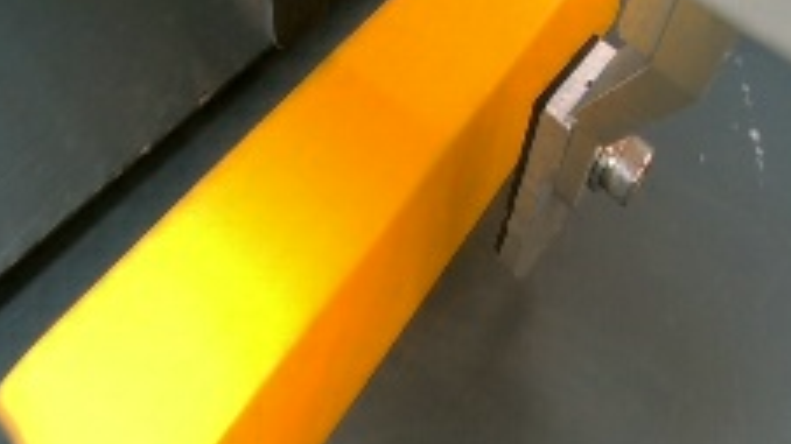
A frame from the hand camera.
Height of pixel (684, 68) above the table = 0.062 meters
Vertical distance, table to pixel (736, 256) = 0.000 meters
